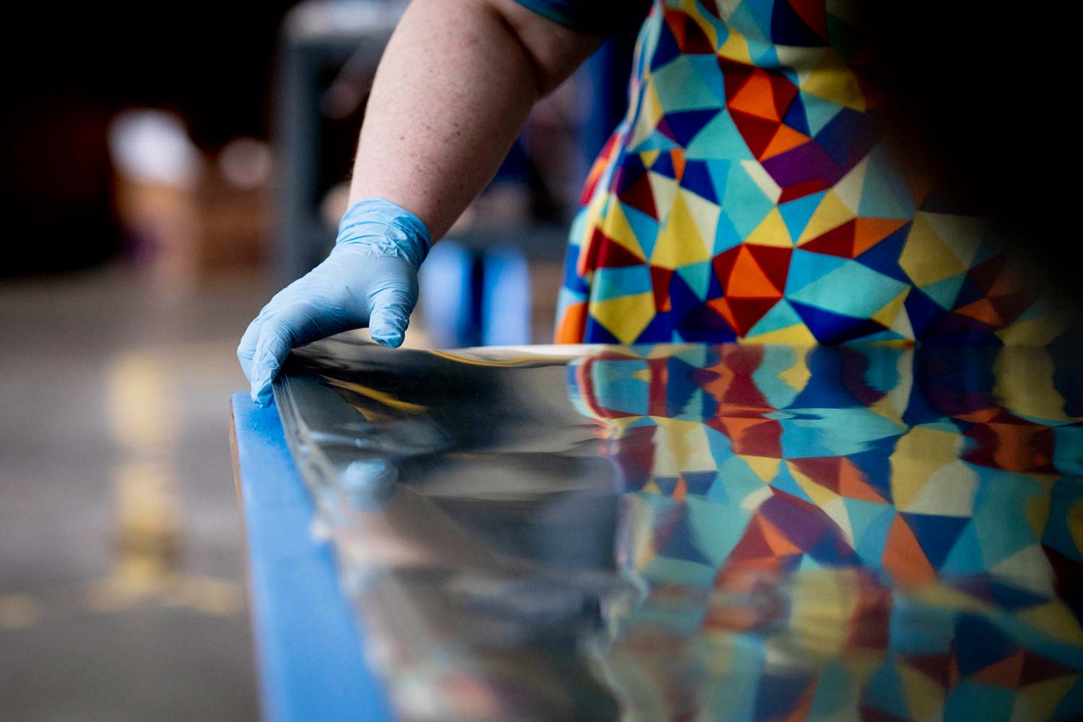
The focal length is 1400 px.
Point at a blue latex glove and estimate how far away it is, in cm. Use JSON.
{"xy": [341, 292], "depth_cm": 107.8}
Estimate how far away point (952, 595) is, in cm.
67.7
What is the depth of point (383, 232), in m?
1.145
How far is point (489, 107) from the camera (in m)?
1.246
